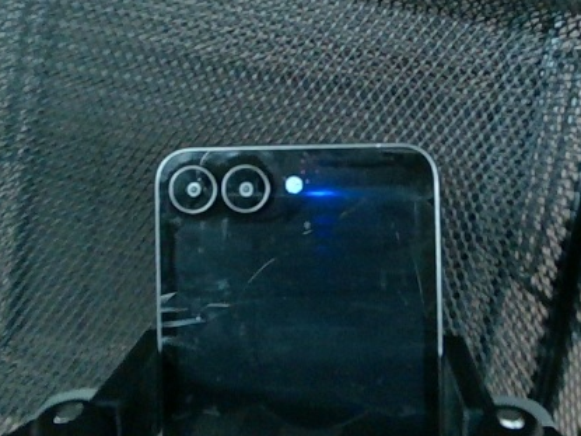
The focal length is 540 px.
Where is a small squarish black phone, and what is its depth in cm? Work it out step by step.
Pixel: (297, 303)
Endpoints: (157, 310), (441, 306)
Apparent size = sqrt((441 - 157)^2 + (310 - 306)^2) = 284 px
Real size ≈ 7.3 cm
Distance = focal length * real size / apparent size = 540 * 7.3 / 284 = 13.9 cm
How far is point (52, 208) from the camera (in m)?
0.28
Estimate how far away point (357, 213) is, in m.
0.14
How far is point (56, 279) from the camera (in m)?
0.28
